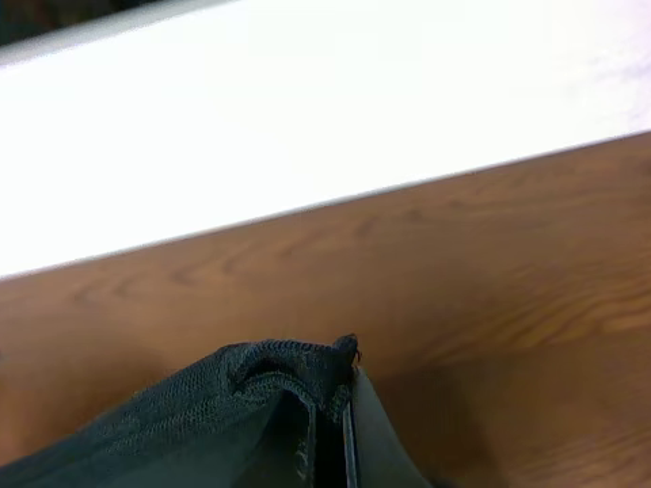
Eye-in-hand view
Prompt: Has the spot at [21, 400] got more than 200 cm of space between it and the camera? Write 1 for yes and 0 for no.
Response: 0

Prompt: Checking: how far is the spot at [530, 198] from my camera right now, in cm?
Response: 71.3 cm.

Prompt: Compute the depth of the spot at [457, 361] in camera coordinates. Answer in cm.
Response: 56.9 cm.

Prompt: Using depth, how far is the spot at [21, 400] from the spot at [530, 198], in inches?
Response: 34.5 in.

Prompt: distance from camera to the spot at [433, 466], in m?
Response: 0.497 m.

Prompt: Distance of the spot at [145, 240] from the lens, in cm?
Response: 84.9 cm.

